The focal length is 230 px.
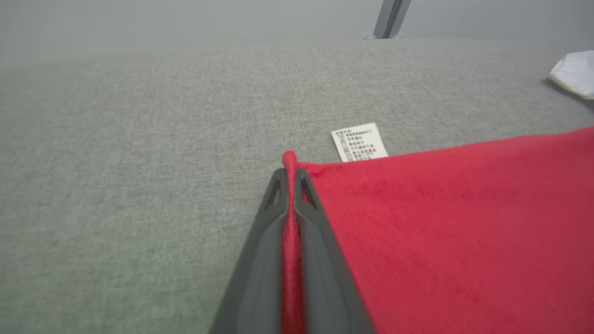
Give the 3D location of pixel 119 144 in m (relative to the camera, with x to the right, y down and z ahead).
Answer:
(-0.100, -0.009, 0.127)

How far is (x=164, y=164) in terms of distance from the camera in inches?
4.66

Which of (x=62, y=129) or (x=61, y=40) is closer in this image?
(x=62, y=129)

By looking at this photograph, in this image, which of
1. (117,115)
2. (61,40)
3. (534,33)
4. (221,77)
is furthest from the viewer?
(534,33)

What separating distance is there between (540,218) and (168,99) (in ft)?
0.718

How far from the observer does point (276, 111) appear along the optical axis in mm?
148

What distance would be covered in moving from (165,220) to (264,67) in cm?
13.7

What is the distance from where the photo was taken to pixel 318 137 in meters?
0.133

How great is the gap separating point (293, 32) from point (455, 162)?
0.475 metres

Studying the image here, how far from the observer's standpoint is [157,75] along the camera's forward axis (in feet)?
0.575

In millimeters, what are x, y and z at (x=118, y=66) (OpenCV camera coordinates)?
(-149, -79, 186)

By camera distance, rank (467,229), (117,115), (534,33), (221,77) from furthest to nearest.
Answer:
(534,33), (221,77), (117,115), (467,229)

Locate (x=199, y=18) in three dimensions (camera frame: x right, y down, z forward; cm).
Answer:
(-19.4, -28.5, 45.3)

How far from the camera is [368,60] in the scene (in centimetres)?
19.5

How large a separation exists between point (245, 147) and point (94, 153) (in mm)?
83

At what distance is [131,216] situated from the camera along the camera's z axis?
0.327ft

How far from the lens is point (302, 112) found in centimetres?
14.8

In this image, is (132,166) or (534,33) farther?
(534,33)

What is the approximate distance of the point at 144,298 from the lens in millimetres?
80

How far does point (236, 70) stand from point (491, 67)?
218 mm

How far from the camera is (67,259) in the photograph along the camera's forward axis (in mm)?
87

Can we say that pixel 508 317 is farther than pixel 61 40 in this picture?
No

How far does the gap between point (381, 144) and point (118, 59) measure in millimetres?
229
